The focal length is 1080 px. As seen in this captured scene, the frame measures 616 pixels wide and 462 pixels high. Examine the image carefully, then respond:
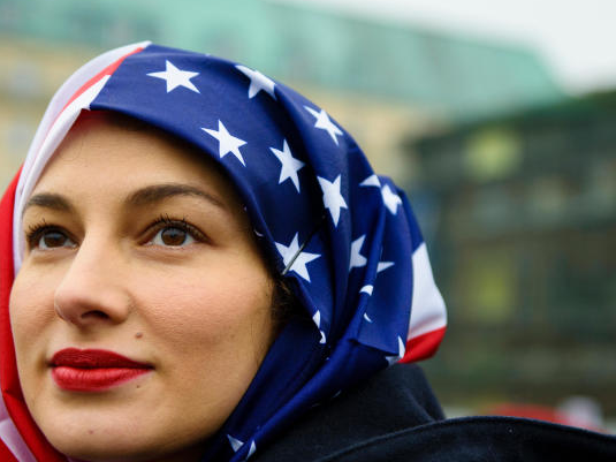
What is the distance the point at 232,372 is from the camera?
1453mm

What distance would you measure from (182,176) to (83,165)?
0.50 ft

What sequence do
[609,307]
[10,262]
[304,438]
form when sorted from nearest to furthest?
[304,438]
[10,262]
[609,307]

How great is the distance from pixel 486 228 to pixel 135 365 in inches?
1581

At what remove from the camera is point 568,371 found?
36.9m

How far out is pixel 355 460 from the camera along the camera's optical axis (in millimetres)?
1302

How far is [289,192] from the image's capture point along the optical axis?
1551 millimetres

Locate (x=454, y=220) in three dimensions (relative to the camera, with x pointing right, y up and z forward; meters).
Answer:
(5.65, 0.40, 41.96)

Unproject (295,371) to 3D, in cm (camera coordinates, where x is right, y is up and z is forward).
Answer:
(-2, -19, 149)

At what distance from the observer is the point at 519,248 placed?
131 feet

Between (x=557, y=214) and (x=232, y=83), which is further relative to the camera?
(x=557, y=214)

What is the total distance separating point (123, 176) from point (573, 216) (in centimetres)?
3766

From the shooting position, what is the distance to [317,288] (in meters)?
1.53

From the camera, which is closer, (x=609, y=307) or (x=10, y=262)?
(x=10, y=262)

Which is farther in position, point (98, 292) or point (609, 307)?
point (609, 307)

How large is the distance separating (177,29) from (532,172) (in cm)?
1461

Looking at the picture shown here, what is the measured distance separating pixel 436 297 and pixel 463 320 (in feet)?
131

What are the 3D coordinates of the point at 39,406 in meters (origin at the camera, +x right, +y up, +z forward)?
(-0.37, -0.24, 1.51)

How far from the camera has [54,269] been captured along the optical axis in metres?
1.55

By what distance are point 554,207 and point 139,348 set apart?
38.2 meters

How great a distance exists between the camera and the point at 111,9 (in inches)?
1250

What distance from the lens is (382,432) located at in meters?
1.45

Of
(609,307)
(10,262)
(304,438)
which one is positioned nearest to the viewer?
(304,438)
